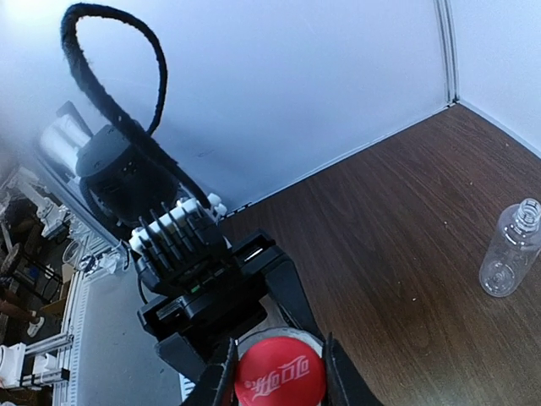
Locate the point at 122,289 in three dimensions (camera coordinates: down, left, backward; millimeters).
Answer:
(223, 384, -634)

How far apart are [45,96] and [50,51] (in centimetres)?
9.3

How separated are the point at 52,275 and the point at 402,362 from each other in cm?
289.4

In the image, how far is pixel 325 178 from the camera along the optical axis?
0.63 meters

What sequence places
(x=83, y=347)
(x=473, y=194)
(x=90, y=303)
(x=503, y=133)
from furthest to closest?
(x=90, y=303) > (x=83, y=347) > (x=503, y=133) > (x=473, y=194)

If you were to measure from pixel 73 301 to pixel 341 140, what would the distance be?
0.89 metres

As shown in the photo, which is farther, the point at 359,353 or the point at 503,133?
the point at 503,133

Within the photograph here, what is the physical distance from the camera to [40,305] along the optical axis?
199.6 cm

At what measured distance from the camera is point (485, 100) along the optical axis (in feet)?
1.79

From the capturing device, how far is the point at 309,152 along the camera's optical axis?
2.218ft

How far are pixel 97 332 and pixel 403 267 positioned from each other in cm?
69.6

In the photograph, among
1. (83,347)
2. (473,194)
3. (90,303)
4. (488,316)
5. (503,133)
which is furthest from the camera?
(90,303)

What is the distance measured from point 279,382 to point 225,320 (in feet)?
0.31

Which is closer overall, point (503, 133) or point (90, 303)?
point (503, 133)

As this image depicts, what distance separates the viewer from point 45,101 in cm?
42.6

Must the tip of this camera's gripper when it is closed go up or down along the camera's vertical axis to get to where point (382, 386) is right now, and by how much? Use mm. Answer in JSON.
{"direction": "down", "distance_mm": 197}

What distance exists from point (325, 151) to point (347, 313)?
40.2 centimetres

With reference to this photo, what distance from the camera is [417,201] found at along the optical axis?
1.608ft

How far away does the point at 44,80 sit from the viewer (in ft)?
1.32

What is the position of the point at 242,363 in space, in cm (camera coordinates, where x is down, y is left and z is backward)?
(5.3, 1.1, -8.3)

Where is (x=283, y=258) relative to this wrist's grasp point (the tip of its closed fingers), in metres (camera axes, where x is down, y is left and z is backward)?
(-0.020, -0.004, -0.078)

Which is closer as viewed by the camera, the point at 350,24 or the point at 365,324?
the point at 365,324

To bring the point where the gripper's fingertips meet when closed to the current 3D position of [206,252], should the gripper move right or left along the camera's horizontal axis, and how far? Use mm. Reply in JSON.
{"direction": "left", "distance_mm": 28}

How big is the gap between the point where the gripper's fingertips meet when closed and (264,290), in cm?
8.2

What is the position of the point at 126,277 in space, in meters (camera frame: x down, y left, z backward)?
(0.197, 0.386, -0.662)

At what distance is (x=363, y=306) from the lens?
407 millimetres

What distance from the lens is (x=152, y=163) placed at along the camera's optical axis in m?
0.18
